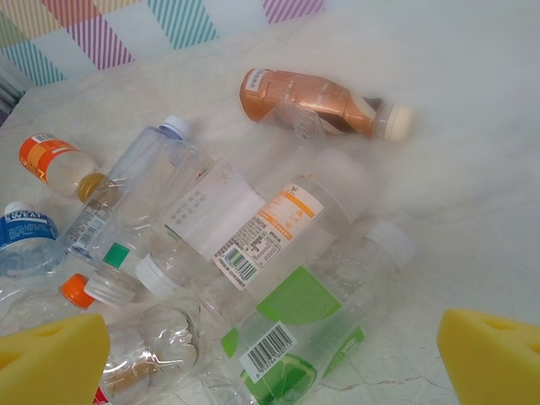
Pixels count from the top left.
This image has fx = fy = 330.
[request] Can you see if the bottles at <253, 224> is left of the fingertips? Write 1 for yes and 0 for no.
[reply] 1
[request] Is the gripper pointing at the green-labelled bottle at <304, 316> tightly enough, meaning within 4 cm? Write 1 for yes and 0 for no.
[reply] 0
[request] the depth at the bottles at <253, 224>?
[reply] 24.6 cm.
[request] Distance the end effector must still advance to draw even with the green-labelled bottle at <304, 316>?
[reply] 7.9 cm.
